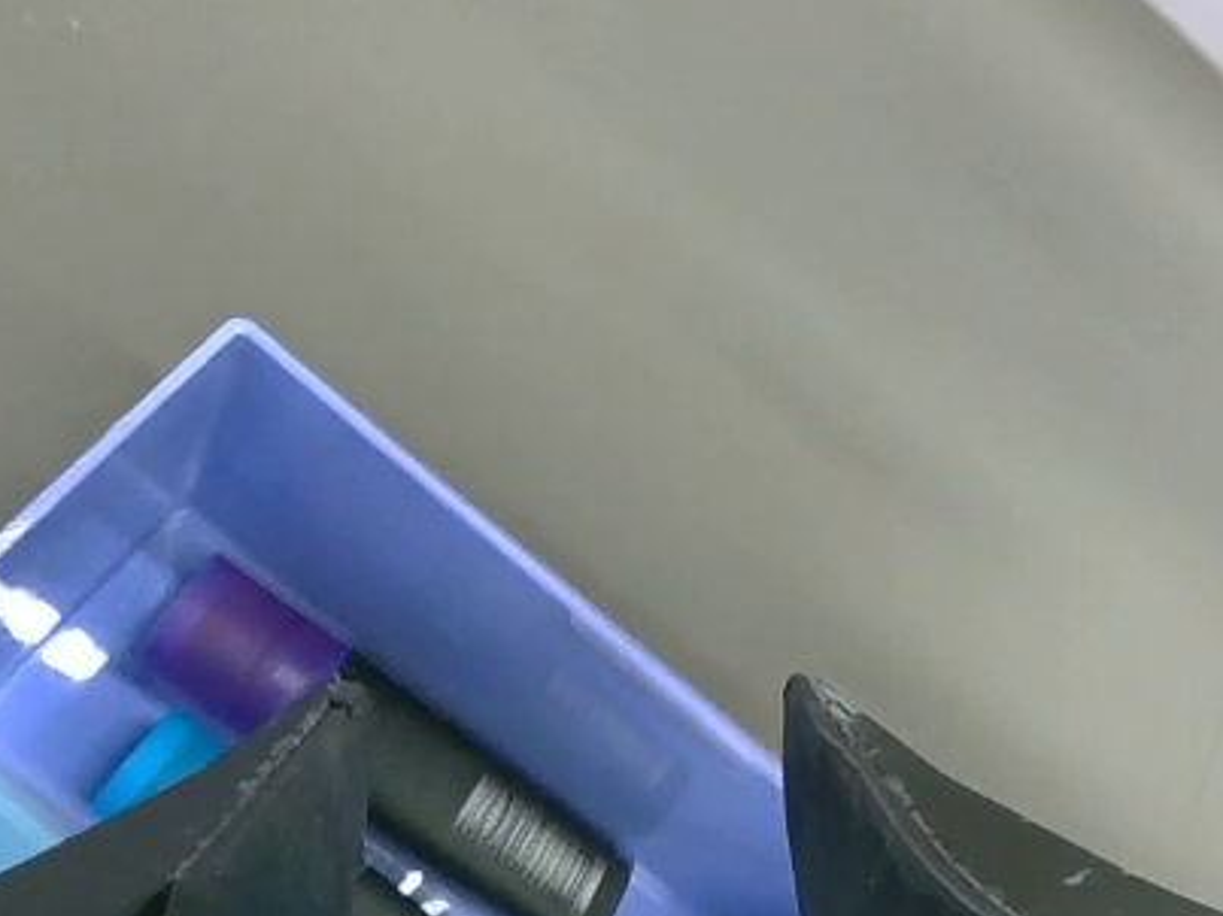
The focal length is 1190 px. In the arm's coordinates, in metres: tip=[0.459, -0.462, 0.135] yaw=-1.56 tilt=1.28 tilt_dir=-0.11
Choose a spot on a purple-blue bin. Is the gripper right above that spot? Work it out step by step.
Purple-blue bin: at (487, 586)
Where the gripper would land: (412, 820)
Error right in the image: about 0.001 m
Error up in the image: about 0.032 m
Image right, in the arm's axes = (cos(yaw), sin(yaw)) = (cos(-1.56), sin(-1.56)) = (0.011, -1.000)
Image up, in the arm's axes = (-sin(yaw), cos(yaw)) = (1.000, 0.011)
Move = error right * image right + error up * image up = 0.001 * (0.011, -1.000) + 0.032 * (1.000, 0.011) = (0.032, -0.001) m
Target = tip + move = (0.459, -0.462) + (0.032, -0.001) = (0.491, -0.463) m
Distance to move = sqrt(0.032^2 + (-0.001)^2) = 0.032 m
Lined up (within 0.02 m)? 0.032 >= 0.02, so no
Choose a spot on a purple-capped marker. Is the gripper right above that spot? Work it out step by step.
Purple-capped marker: at (238, 641)
Where the gripper would land: (412, 820)
Error right in the image: about -0.036 m
Error up in the image: about 0.029 m
Image right, in the arm's axes = (cos(yaw), sin(yaw)) = (cos(-1.56), sin(-1.56)) = (0.011, -1.000)
Image up, in the arm's axes = (-sin(yaw), cos(yaw)) = (1.000, 0.011)
Move = error right * image right + error up * image up = -0.036 * (0.011, -1.000) + 0.029 * (1.000, 0.011) = (0.029, 0.036) m
Target = tip + move = (0.459, -0.462) + (0.029, 0.036) = (0.488, -0.426) m
Distance to move = sqrt(0.029^2 + 0.036^2) = 0.046 m
Lined up (within 0.02 m)? 0.046 >= 0.02, so no
